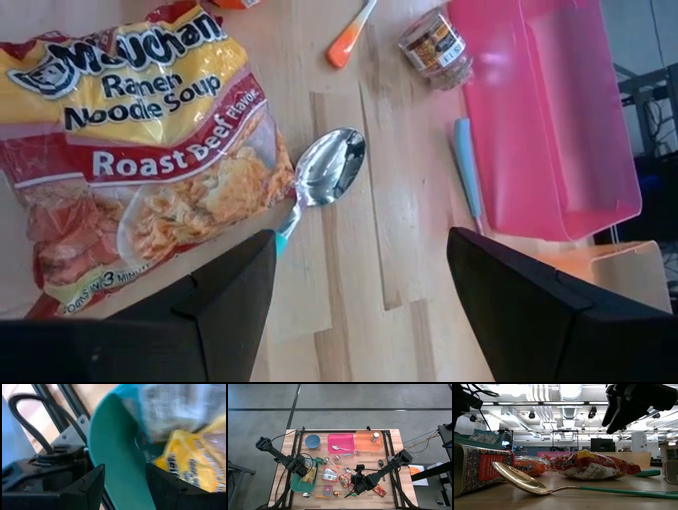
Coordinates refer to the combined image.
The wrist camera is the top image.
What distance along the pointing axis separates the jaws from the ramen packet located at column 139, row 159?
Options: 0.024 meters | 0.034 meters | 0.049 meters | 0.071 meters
0.034 meters
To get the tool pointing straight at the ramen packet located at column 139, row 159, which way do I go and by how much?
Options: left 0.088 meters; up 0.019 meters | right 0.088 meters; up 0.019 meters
left 0.088 meters; up 0.019 meters
